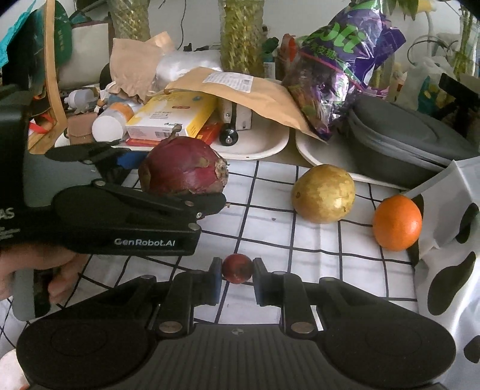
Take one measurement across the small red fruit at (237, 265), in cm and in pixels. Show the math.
True size ≈ 1.8 cm
Edge pixels: (237, 253), (237, 284)
Apparent size = 284 - 253 = 31 px
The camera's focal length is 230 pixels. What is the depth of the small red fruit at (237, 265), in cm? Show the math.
Depth = focal length * true size / apparent size = 230 * 1.8 / 31 = 13.4 cm
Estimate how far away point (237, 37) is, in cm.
28.1
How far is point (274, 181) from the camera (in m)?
0.241
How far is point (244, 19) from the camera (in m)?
0.254
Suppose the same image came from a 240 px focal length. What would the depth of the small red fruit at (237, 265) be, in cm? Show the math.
Depth = focal length * true size / apparent size = 240 * 1.8 / 31 = 13.9 cm
